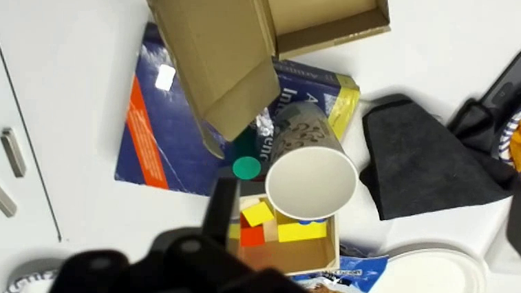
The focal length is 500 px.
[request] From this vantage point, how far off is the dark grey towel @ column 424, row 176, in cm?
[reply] 61.5 cm
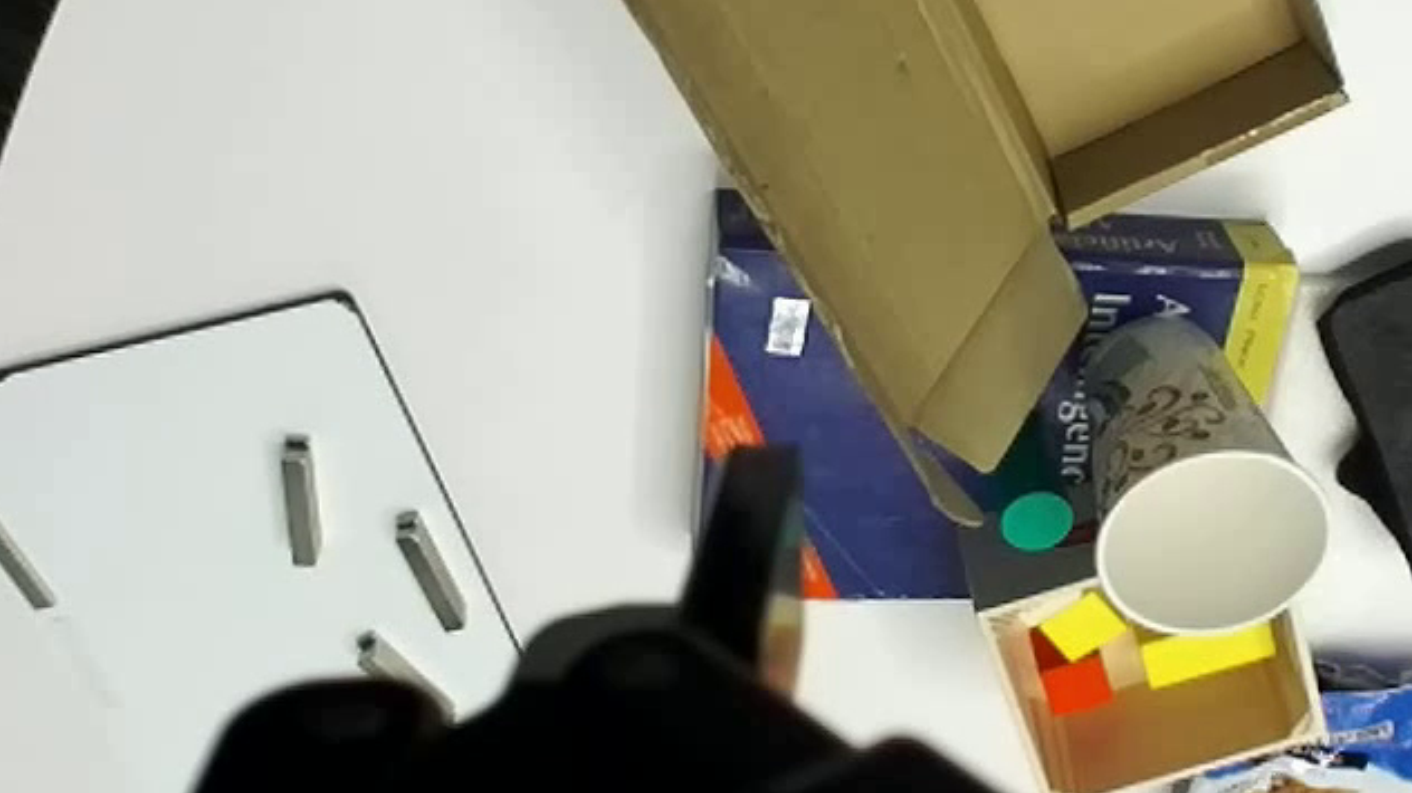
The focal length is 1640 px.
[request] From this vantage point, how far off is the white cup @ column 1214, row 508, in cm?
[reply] 59.7 cm
